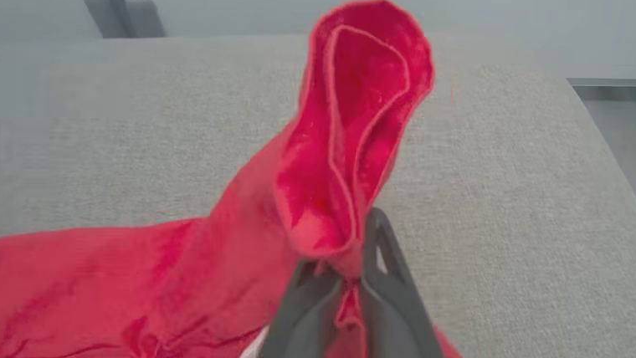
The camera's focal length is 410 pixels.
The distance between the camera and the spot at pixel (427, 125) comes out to 12.0 inches.
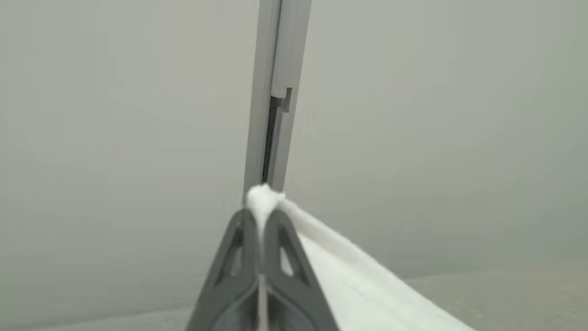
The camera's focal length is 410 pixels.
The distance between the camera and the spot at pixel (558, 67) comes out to 29.6 inches.
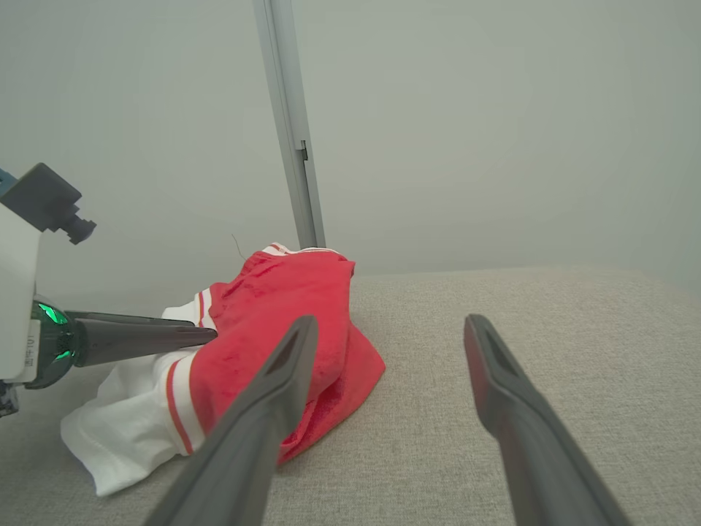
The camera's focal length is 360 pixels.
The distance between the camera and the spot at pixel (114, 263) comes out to 32.6 inches.
